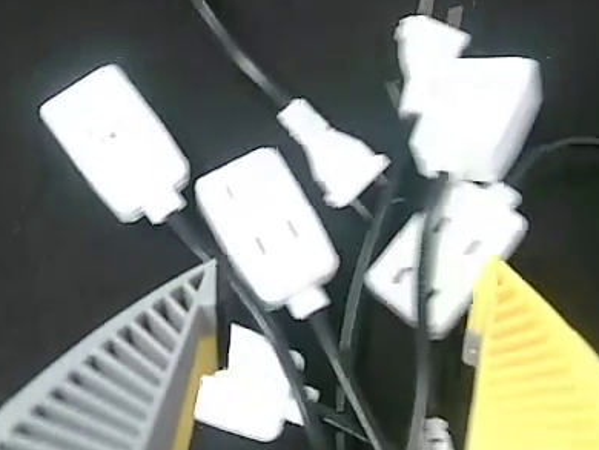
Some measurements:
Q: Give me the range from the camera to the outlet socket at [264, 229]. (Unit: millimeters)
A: 222 mm.
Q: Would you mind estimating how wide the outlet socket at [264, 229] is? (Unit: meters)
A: 0.032 m.
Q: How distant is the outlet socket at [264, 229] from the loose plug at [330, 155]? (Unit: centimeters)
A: 3.7 cm.
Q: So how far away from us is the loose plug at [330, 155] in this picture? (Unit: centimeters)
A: 23.8 cm.
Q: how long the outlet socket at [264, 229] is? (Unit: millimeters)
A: 56 mm.
